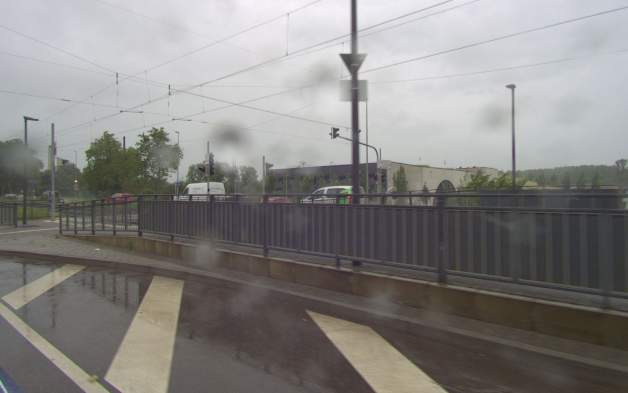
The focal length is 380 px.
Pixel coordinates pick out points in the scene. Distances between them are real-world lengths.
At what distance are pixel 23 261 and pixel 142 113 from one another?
1407cm

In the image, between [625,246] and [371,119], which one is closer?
[625,246]

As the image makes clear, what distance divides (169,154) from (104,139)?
25.3 m

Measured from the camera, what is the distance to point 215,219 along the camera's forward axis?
22.5 feet

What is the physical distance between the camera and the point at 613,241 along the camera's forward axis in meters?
3.38

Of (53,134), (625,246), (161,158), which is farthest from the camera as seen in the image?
(161,158)

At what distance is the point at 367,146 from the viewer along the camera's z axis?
31.8m

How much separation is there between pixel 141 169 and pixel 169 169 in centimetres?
463

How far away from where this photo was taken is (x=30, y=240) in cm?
1090

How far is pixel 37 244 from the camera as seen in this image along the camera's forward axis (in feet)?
32.7

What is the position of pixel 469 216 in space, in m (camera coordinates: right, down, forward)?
(5.18, 0.65, 13.00)

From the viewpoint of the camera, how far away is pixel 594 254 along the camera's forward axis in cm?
346

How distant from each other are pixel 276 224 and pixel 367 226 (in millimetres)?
1616

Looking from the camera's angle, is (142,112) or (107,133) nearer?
(142,112)

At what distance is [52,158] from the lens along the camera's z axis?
1746cm

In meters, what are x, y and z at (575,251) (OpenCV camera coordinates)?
(2.32, 0.47, 3.53)

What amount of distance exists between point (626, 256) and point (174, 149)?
61391 mm

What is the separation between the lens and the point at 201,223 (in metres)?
7.17

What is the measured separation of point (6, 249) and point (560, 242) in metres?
11.3

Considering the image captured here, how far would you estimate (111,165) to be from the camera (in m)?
73.9

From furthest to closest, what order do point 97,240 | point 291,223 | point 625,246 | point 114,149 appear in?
point 114,149
point 97,240
point 291,223
point 625,246

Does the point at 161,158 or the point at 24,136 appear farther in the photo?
the point at 161,158

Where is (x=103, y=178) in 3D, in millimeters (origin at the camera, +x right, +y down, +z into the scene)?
(-40576, -3351, 71119)
